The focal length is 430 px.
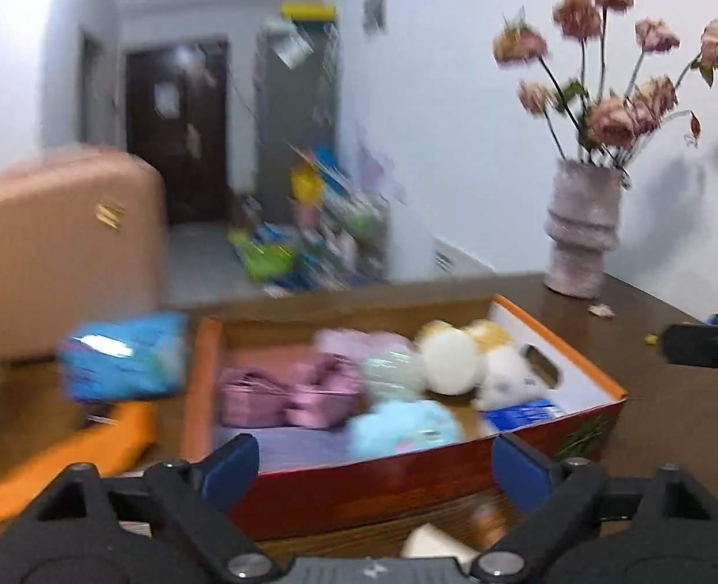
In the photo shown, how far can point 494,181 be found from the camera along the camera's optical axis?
129.9 cm

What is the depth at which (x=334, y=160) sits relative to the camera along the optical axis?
294.8 centimetres

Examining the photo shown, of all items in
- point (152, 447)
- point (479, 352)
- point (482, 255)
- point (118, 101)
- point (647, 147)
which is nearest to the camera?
point (152, 447)

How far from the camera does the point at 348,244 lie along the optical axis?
86.75 inches

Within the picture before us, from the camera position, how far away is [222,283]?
294.3cm

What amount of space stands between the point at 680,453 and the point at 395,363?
0.988ft

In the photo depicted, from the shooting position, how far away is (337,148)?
2.96m

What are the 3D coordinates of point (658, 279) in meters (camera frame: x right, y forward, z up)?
(0.608, 0.728, 0.041)

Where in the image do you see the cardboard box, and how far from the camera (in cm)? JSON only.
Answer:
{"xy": [379, 485], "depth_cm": 25.0}

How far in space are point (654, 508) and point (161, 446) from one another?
373 mm

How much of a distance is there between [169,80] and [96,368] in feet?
14.97

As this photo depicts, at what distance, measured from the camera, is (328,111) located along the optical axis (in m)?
2.90

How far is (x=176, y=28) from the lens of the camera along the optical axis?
12.078 feet

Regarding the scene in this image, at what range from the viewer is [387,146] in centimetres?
211.4

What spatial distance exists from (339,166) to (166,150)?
236.6 cm

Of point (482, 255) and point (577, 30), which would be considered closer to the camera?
point (577, 30)

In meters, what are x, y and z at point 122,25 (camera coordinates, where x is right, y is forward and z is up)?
(-2.541, 3.455, 2.931)

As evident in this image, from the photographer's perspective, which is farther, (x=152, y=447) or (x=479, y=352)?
(x=479, y=352)
